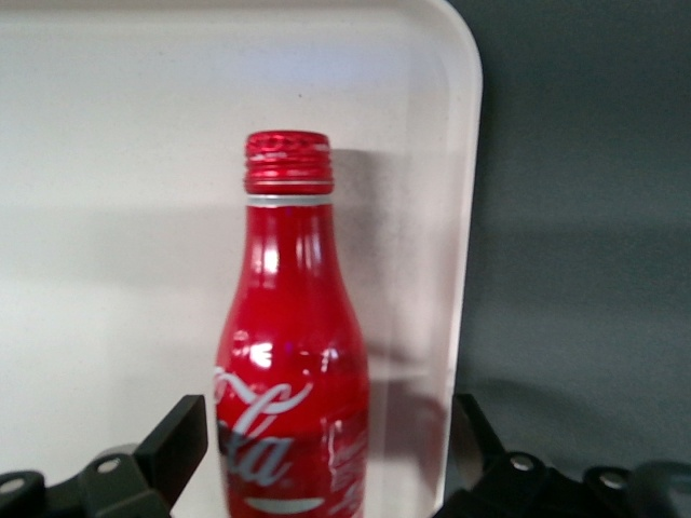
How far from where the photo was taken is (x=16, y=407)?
19.9cm

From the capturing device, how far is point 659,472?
0.155m

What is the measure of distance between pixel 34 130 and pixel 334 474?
7.35 inches

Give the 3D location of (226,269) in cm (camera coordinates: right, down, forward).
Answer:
(-5.2, 0.4, 17.6)

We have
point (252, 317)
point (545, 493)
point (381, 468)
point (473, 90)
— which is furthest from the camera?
point (381, 468)

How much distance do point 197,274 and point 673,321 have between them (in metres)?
0.191

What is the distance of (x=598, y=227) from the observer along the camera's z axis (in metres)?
0.156

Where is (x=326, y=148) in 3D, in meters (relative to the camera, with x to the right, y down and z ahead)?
(-0.008, -0.036, 0.134)

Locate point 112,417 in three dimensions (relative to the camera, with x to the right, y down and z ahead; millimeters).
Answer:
(-111, 74, 193)

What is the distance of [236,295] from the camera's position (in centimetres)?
13.7

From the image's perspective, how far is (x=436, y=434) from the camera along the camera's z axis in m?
0.175

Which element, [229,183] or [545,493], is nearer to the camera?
[545,493]

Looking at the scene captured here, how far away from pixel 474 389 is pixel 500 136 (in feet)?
0.332

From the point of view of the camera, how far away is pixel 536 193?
15.7 centimetres

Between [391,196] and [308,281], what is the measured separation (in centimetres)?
5.4

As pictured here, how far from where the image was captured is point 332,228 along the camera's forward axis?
0.459ft

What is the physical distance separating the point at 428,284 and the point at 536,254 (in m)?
0.043

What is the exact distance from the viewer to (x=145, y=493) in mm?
80

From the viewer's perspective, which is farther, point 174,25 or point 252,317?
point 174,25

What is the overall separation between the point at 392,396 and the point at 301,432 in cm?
6.0

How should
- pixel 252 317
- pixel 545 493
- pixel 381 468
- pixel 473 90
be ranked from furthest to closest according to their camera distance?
1. pixel 381 468
2. pixel 473 90
3. pixel 252 317
4. pixel 545 493

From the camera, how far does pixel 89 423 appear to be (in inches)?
7.68

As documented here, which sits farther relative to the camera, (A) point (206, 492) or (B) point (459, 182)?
(A) point (206, 492)
